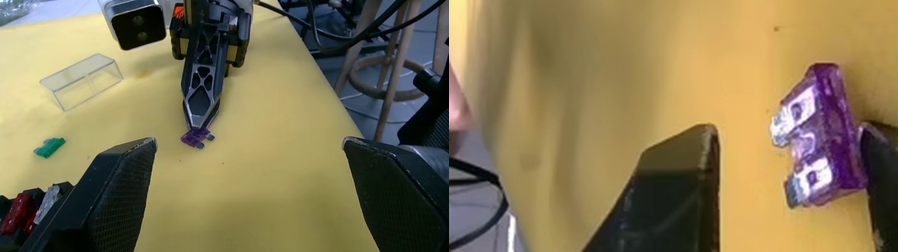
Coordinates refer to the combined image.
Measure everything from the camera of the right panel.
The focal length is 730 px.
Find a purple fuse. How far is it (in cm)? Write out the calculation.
Location: (816, 134)
Endpoints: (803, 78), (831, 199)
Apparent size = sqrt((831 - 803)^2 + (199 - 78)^2) = 124 px
Physical size: about 1.8 cm
Depth = focal length * physical size / apparent size = 730 * 1.8 / 124 = 10.6 cm
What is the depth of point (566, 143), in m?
0.223
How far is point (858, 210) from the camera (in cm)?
10.1
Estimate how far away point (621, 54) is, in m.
0.178
